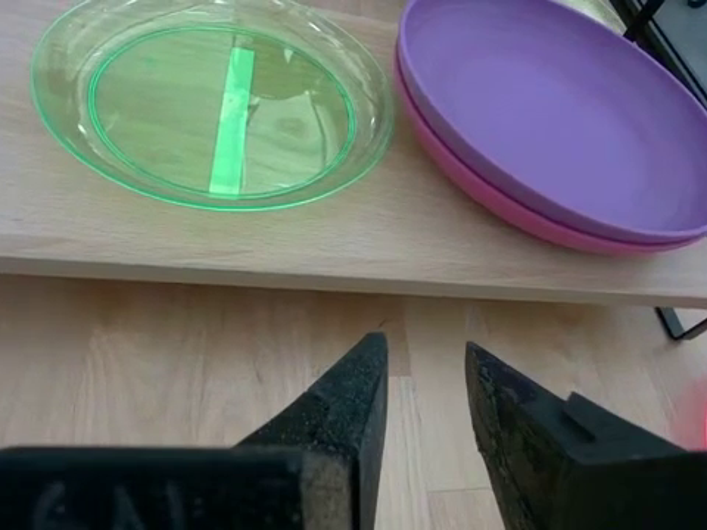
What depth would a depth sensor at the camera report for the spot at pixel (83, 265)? It's 17.2 centimeters away.
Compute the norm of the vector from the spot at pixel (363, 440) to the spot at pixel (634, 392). Best guess: 23.4 centimeters.
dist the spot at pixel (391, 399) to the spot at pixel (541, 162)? Best guess: 14.1 centimeters.
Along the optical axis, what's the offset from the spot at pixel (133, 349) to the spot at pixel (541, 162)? It's 4.1 centimeters farther away.
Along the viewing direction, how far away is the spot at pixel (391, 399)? Estimated at 21.4 centimeters.
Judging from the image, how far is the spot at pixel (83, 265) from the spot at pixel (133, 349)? About 4.5 centimeters.
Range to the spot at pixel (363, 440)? About 6.6 centimeters.
